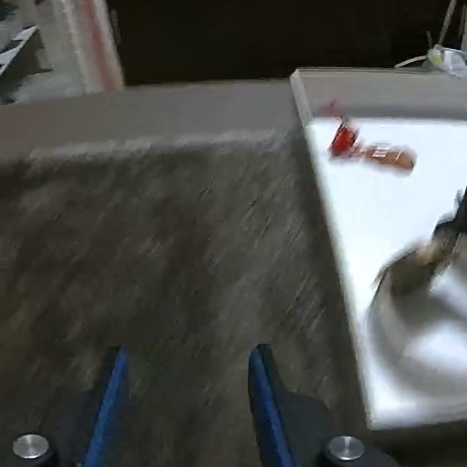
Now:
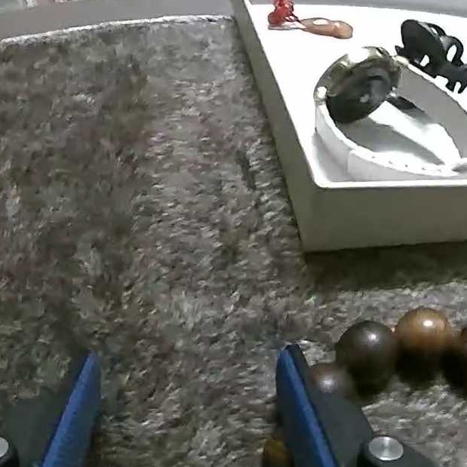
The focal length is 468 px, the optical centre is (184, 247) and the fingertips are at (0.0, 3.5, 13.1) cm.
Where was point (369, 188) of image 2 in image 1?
[419, 414]
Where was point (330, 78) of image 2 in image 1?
[395, 269]
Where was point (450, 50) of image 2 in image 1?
out of view
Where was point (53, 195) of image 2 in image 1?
[124, 368]
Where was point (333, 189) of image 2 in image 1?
[388, 416]
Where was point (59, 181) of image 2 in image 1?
[130, 352]
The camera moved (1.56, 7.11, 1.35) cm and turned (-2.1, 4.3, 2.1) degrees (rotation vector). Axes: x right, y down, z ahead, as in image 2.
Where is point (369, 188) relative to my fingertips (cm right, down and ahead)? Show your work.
In image 1: (419, 414)
Lens distortion: too large to triangulate
Depth ~ 13.8 cm
Right of the camera ~ 5.8 cm
Down from the camera ~ -1.8 cm
Offset = (right, down, depth) - fingertips = (5.8, -1.8, 13.8) - (0.0, 3.5, 13.1) = (5.8, -5.3, 0.7) cm
Would closing now pinch that exact spot? no
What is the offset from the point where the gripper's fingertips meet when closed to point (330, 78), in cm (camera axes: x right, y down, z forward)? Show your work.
In image 1: (395, 269)
Lens distortion: too large to triangulate
Depth ~ 18.0 cm
Right of the camera ~ 6.1 cm
Down from the camera ~ -7.0 cm
Offset = (right, down, depth) - fingertips = (6.1, -7.0, 18.0) - (0.0, 3.5, 13.1) = (6.1, -10.5, 4.9) cm
Would closing now pinch that exact spot? no
